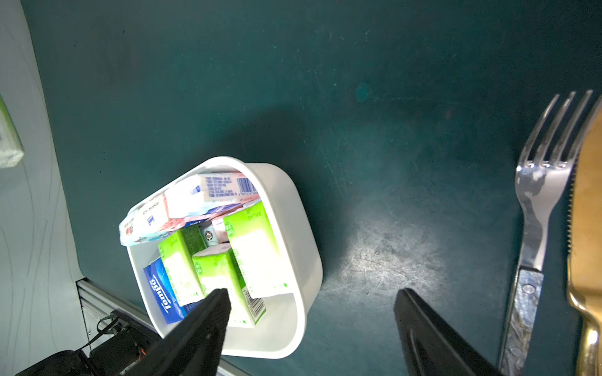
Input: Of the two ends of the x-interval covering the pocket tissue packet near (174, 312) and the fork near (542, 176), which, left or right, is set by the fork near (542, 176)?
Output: right
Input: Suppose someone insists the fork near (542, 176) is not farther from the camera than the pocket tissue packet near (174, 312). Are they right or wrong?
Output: right
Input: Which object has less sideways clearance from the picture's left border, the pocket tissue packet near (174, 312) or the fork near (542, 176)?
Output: the pocket tissue packet
